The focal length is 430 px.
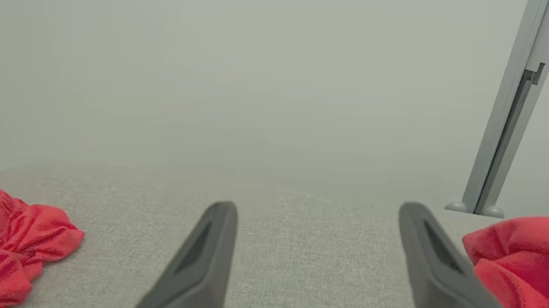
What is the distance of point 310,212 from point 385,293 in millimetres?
133

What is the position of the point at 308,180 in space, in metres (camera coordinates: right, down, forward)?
(0.062, 0.048, 0.780)

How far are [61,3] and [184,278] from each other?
784mm

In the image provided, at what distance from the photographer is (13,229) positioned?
12.46 inches

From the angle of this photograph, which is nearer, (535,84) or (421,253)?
(421,253)

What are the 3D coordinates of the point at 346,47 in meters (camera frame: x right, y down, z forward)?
(0.116, -0.170, 0.688)

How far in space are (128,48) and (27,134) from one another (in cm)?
27.5

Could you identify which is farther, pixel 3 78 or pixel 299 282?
pixel 3 78

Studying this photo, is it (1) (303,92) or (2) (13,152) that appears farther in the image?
(2) (13,152)

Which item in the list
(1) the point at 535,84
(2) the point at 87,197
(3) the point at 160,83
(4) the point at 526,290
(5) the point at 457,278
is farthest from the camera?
(3) the point at 160,83

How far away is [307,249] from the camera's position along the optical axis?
35.5 cm

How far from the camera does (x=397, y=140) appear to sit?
0.73 meters

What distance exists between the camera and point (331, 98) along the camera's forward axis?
72.2 cm

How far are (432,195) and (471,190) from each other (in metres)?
0.07

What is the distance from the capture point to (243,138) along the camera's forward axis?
0.78 m

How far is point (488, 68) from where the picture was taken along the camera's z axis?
660 millimetres

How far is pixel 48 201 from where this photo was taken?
415 millimetres

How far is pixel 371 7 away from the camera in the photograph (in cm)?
66.0

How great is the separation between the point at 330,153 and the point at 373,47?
0.19m

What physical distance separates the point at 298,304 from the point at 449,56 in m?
0.53

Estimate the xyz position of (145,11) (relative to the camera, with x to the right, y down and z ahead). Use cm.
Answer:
(-20.2, -22.5, 72.6)

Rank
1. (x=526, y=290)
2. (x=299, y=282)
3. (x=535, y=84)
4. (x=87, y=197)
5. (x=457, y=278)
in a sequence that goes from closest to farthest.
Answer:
(x=457, y=278), (x=526, y=290), (x=299, y=282), (x=87, y=197), (x=535, y=84)

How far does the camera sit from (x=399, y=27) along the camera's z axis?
66.3 cm
